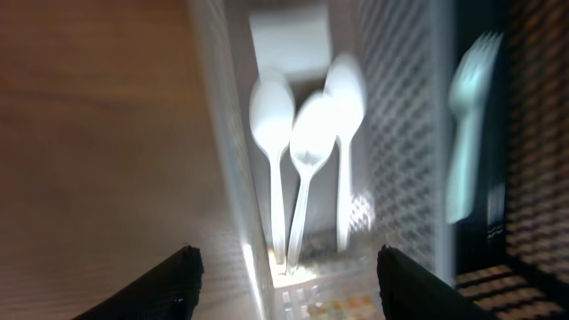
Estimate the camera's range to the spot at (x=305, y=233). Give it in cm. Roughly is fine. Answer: 28 centimetres, roughly.
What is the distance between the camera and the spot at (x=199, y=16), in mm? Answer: About 233 millimetres.
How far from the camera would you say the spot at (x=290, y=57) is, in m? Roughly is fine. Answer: Looks like 0.25 metres.
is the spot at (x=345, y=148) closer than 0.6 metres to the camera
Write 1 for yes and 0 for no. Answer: 1
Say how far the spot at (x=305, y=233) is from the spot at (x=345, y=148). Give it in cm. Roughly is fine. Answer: The distance is about 9 centimetres.
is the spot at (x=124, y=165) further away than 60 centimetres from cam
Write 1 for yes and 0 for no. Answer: 0
